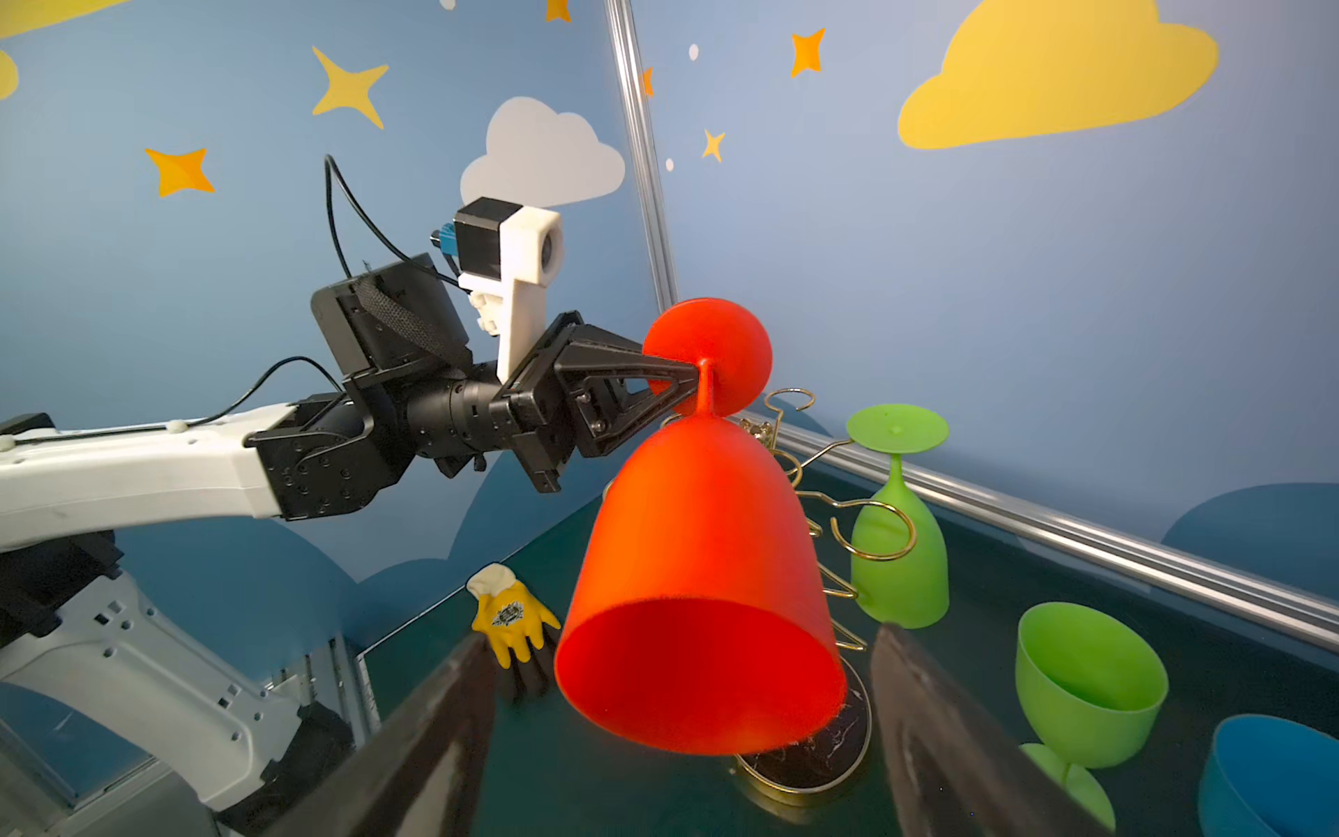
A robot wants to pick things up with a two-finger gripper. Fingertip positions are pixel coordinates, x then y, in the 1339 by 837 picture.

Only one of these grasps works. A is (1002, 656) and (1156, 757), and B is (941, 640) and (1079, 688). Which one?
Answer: A

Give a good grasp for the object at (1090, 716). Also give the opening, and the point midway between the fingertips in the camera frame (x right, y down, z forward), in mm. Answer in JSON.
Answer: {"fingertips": [[1011, 643], [1169, 718]], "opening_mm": 90, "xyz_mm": [309, 209, 354]}

